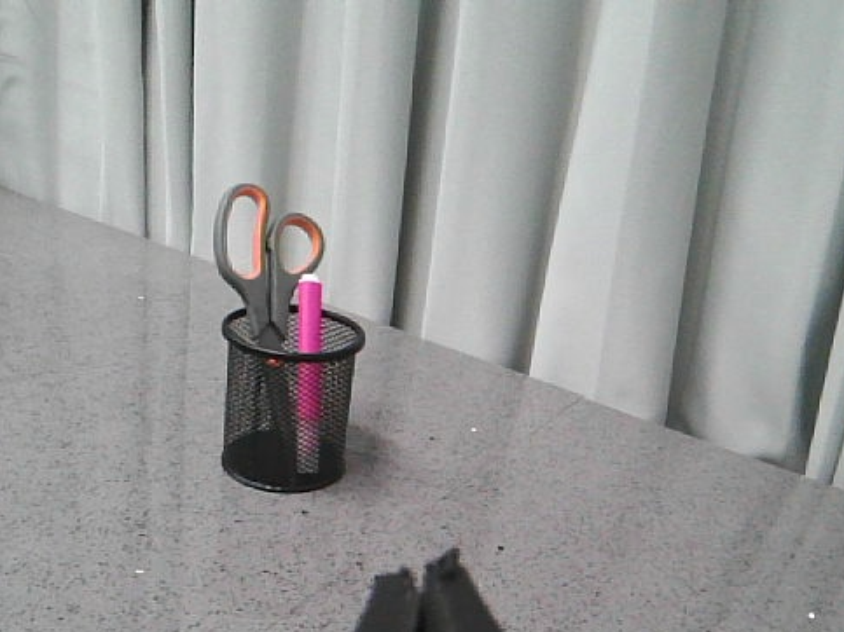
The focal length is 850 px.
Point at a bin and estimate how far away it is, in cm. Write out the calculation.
Location: (292, 407)
Edge pixels: (293, 309), (293, 491)
Size in pixels = 491 - 309 = 182 px
True size ~ 12.3 cm
Depth = focal length * true size / size in pixels = 850 * 12.3 / 182 = 57.4 cm
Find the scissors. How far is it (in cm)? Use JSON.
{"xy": [264, 250], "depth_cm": 54.9}
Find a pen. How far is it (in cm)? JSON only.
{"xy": [310, 320], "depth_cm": 55.5}
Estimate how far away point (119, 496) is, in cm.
51.3
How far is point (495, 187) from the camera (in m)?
0.746
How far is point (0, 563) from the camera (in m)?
0.443
